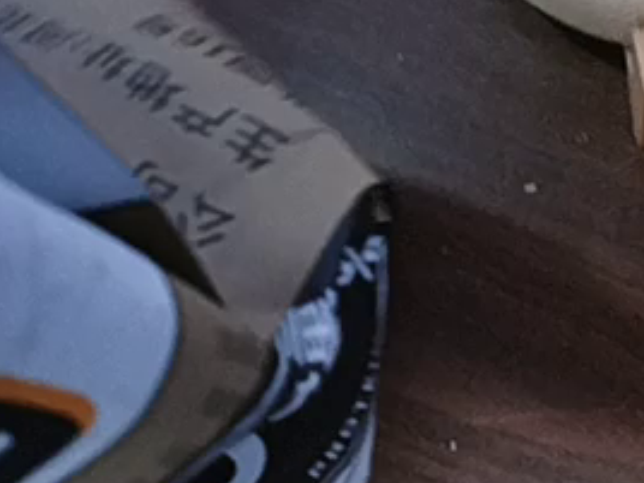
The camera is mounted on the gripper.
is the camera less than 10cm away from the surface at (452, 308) no
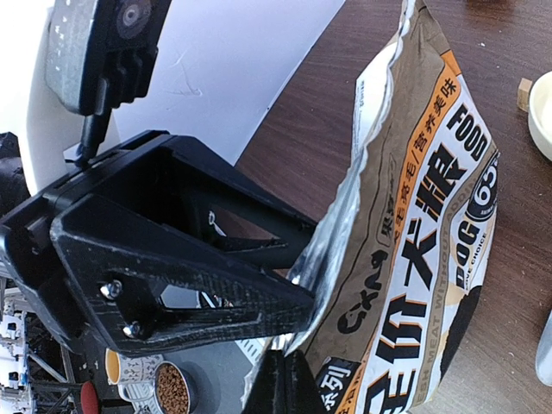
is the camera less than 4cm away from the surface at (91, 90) no
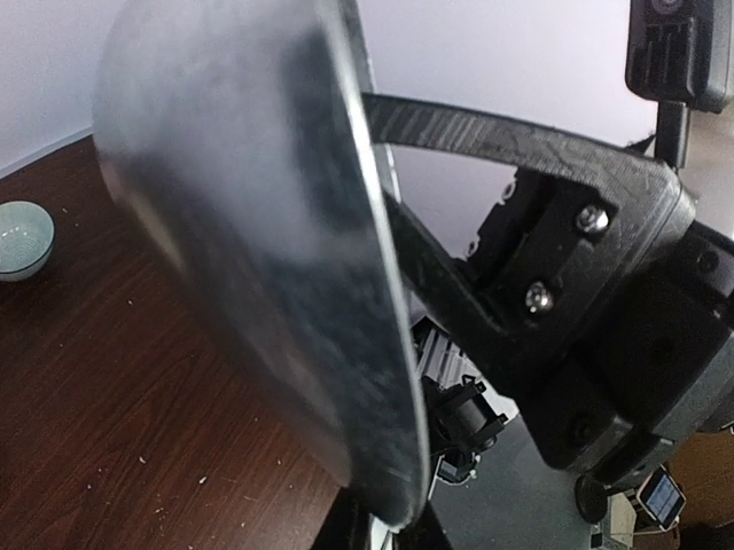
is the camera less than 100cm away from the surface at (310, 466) yes
